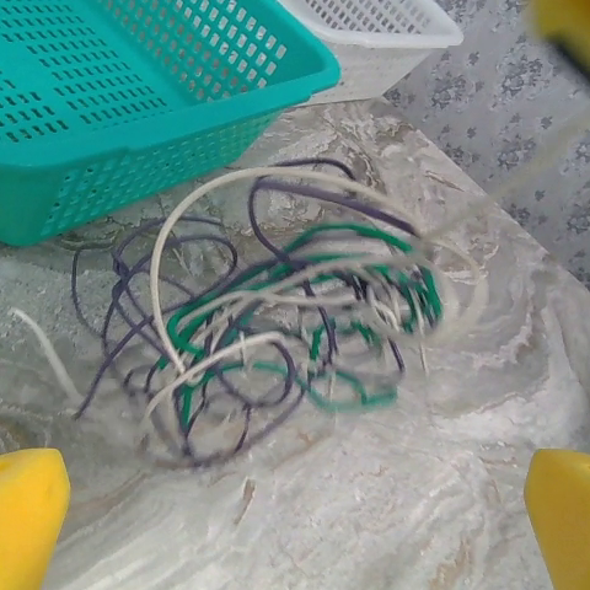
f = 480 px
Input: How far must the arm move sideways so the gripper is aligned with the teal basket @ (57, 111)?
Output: left 6.6 in
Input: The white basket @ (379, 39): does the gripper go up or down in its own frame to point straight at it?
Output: up
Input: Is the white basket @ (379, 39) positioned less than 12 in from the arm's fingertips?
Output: no
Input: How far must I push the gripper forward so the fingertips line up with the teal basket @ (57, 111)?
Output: roughly 11.3 in
